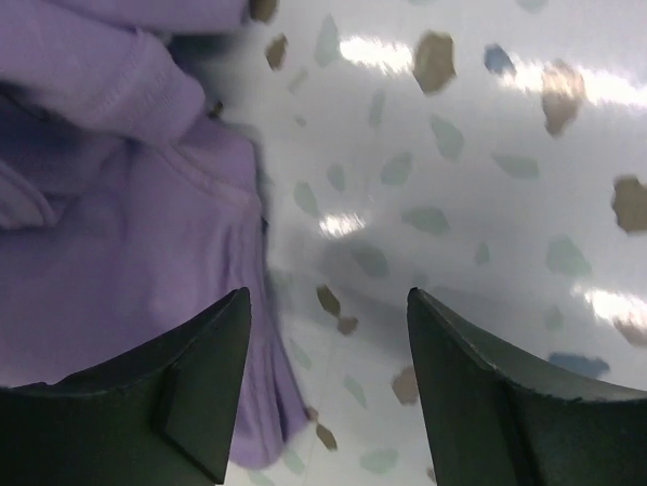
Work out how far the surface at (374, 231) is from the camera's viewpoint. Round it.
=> 16 cm
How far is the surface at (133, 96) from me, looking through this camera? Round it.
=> 13 cm
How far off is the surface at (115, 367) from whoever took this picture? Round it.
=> 8 cm
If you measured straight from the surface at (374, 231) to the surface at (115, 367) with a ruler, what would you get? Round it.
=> 10 cm
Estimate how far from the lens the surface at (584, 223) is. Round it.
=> 13 cm
